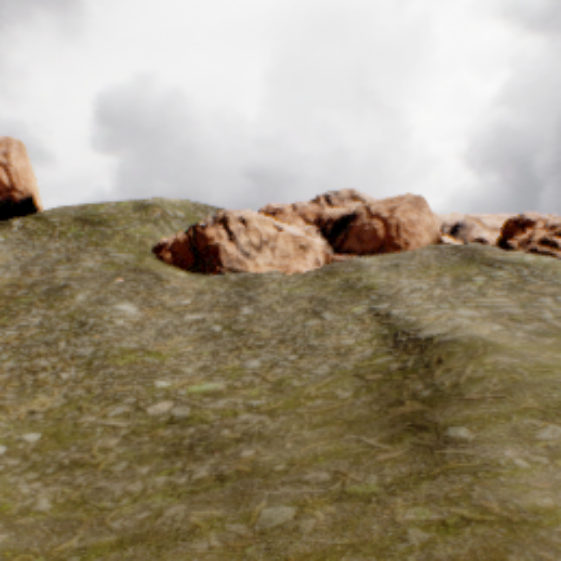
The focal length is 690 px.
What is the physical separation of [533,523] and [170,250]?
5260 centimetres

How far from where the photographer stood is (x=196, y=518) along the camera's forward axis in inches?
780

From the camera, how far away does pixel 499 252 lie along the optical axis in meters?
51.5

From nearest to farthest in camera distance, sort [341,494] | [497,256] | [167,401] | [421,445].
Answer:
[341,494], [421,445], [167,401], [497,256]

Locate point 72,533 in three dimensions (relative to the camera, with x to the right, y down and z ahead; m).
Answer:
(-6.56, 7.95, 20.55)

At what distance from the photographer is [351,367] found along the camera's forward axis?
31.8m

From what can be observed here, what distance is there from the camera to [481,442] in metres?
20.6

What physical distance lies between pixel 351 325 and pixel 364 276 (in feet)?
41.1

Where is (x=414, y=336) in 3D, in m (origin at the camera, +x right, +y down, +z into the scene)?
(6.32, 2.85, 32.93)

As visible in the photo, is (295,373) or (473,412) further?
(295,373)

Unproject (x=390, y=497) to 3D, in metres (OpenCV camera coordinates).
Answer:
(3.04, 5.97, 18.23)

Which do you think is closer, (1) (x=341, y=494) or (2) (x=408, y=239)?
(1) (x=341, y=494)

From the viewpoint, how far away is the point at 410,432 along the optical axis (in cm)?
2213

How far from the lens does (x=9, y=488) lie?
24.4m

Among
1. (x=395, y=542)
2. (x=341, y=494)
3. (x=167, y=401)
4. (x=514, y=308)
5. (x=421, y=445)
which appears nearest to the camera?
(x=395, y=542)

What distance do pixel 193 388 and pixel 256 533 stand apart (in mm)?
15192

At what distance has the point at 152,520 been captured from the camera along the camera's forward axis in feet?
66.7

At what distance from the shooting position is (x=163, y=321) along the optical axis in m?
45.8

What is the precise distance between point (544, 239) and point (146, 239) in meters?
39.0

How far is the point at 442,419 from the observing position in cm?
2280

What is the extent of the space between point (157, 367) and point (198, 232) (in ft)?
94.4

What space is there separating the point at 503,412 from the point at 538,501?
6.07 metres

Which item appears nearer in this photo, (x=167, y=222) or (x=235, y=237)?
(x=235, y=237)
